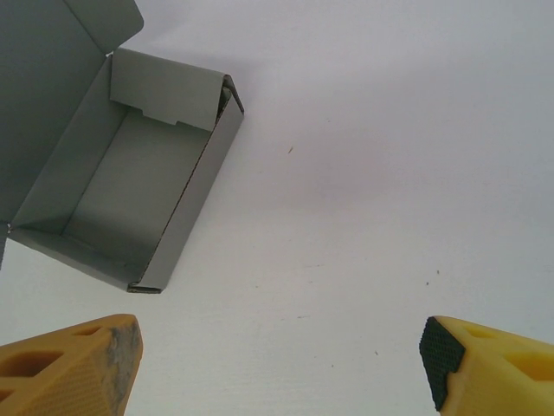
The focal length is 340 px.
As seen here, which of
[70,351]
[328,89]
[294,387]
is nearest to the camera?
[70,351]

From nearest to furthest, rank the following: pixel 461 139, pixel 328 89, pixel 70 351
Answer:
pixel 70 351, pixel 461 139, pixel 328 89

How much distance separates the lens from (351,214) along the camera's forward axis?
23.2 centimetres

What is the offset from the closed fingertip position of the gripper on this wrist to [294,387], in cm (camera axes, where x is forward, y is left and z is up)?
(11.4, -0.9, -7.6)

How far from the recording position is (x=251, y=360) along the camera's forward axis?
0.216 m

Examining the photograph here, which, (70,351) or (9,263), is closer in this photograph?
(70,351)

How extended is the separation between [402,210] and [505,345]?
0.160 m

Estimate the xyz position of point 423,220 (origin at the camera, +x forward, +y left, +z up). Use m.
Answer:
(0.223, -0.096, -0.009)

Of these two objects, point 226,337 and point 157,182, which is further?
point 157,182

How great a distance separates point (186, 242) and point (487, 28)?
27.8 cm

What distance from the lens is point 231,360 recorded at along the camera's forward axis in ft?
0.716

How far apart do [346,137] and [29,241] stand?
0.741 feet

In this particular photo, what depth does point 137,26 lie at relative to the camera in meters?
0.254

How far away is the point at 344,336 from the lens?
0.694 feet

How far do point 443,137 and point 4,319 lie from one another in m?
0.349

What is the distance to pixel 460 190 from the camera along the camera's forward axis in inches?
8.84

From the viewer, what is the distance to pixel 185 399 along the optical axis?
21.6cm

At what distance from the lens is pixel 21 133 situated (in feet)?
0.659

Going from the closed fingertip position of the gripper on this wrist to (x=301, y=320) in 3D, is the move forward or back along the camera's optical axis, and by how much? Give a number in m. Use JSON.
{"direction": "forward", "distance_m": 0.125}

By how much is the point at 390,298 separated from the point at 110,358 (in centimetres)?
17.5

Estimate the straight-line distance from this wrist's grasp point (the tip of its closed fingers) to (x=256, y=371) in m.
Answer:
0.139

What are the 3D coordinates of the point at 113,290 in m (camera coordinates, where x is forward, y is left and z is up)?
(0.245, 0.120, -0.061)

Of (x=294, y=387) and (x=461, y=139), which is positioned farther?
(x=461, y=139)

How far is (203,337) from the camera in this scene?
22.5 centimetres

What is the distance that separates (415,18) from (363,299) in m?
0.222

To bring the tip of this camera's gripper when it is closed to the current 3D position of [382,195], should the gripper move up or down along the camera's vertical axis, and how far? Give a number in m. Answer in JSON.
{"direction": "up", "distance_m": 0.044}

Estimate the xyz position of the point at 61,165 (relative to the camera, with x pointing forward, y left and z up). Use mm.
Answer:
(239, 155, 30)
